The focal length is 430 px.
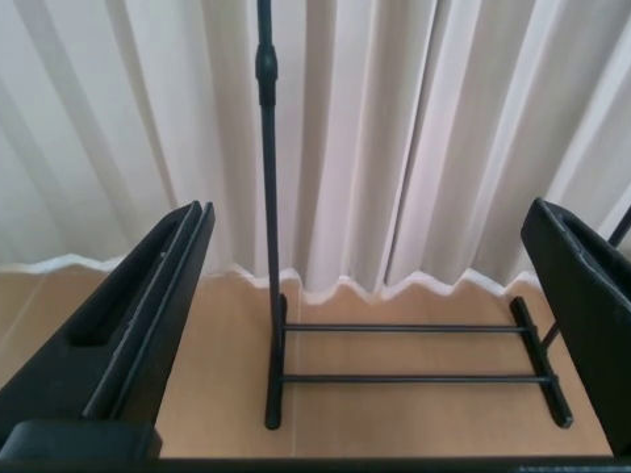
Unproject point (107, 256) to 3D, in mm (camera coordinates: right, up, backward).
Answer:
(-669, -66, -1416)

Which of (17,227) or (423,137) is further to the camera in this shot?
(17,227)

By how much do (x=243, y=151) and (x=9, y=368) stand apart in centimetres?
85.1

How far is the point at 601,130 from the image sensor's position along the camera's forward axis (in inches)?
40.99

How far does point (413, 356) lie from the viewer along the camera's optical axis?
121.7cm

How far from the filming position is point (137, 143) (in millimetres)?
1102

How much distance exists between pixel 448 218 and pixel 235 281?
2.289ft

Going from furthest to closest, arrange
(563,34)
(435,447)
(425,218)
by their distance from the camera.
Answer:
(425,218), (435,447), (563,34)

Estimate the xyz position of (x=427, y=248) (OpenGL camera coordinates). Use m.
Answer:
(0.349, -0.038, -1.312)

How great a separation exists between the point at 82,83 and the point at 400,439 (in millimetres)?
1125

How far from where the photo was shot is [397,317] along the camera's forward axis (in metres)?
1.317

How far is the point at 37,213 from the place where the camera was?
1291 mm

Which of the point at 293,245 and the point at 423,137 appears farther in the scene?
the point at 293,245

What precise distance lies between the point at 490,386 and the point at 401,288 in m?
0.397

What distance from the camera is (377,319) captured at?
1.307 m

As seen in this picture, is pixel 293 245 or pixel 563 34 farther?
pixel 293 245

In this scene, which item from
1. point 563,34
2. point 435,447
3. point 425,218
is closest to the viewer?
point 563,34

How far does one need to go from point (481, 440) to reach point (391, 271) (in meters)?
0.516

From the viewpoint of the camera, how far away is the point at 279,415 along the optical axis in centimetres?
107.3

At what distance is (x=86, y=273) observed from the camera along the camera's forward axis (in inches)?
56.58

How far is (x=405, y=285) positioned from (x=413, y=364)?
0.283 metres

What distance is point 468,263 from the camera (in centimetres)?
135.2

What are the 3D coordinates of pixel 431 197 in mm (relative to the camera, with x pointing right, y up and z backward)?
(319, 106, -1159)
